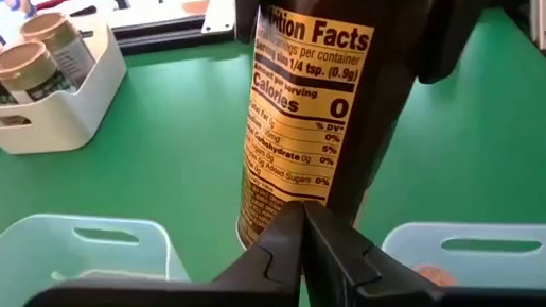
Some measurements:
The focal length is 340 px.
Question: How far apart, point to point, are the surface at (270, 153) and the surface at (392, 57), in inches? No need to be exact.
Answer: About 2 inches.

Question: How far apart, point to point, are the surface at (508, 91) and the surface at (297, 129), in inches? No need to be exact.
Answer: About 15 inches.

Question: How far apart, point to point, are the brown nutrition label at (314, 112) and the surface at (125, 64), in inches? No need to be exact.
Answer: About 19 inches.

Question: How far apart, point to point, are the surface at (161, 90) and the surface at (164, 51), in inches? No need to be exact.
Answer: About 4 inches.

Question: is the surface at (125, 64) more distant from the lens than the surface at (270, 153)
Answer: Yes

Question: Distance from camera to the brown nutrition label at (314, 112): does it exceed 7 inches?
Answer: No

